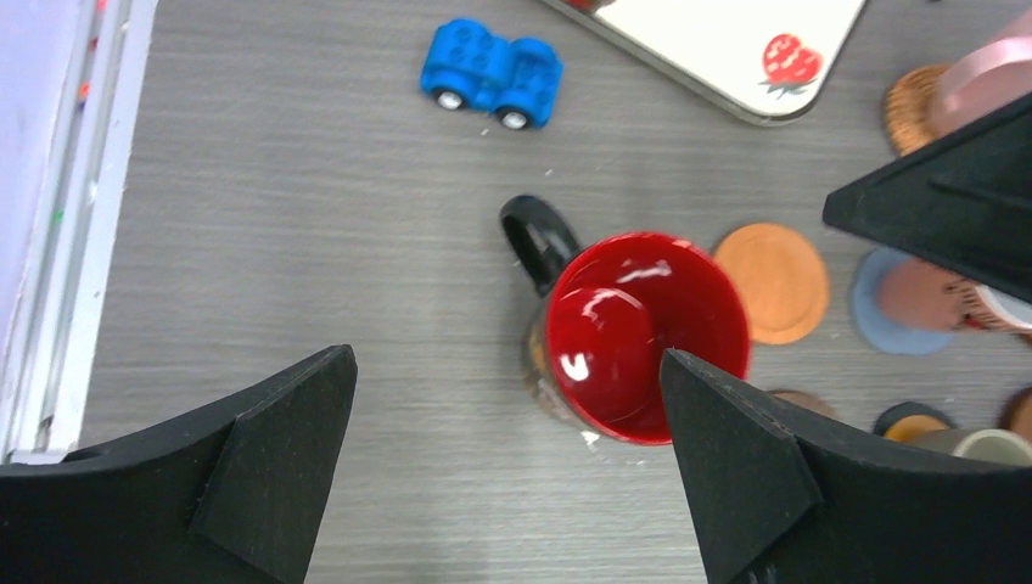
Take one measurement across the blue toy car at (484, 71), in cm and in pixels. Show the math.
Real size ≈ 9.2 cm
Edge pixels: (428, 54), (555, 93)
Size in pixels = √((555 - 428)² + (93 - 54)²) = 133 px
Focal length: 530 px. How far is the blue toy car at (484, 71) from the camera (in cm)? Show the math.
Depth = focal length × real size / size in pixels = 530 × 9.2 / 133 = 36.7 cm
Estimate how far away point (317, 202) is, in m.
0.36
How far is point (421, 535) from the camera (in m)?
0.33
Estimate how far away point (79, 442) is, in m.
0.32
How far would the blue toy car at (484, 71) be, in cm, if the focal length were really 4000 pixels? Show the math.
Depth = focal length × real size / size in pixels = 4000 × 9.2 / 133 = 276.7 cm
